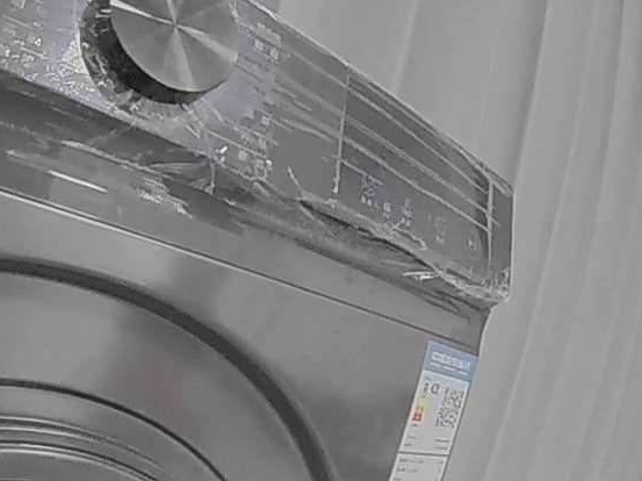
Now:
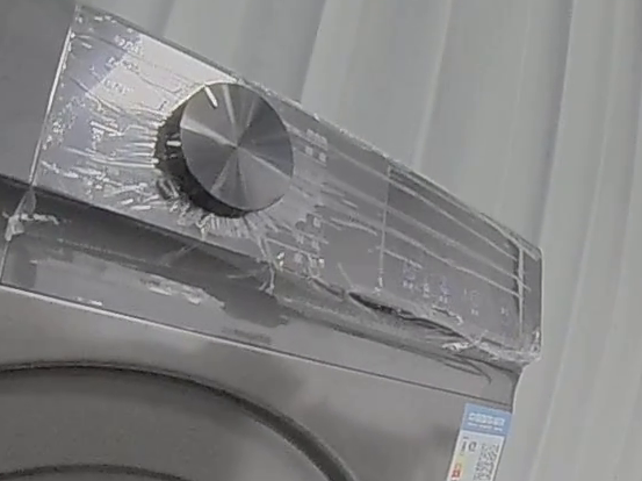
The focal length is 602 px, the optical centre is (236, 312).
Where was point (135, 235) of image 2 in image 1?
[57, 113]
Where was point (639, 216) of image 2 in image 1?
[612, 189]
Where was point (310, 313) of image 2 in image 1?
[256, 219]
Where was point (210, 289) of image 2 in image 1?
[143, 183]
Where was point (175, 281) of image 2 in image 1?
[104, 171]
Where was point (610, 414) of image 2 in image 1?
[577, 387]
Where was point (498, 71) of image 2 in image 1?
[474, 31]
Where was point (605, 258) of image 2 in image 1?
[577, 229]
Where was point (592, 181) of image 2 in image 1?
[566, 150]
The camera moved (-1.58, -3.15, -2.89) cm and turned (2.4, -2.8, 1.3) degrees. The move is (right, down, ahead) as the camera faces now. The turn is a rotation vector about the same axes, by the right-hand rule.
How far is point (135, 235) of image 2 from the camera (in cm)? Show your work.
Match in image 1: (57, 113)
Lens distortion: too large to triangulate
Depth ≈ 25.1 cm
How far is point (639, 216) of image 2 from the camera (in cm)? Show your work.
Match in image 1: (612, 189)
Lens distortion: too large to triangulate
Depth ≈ 138.7 cm
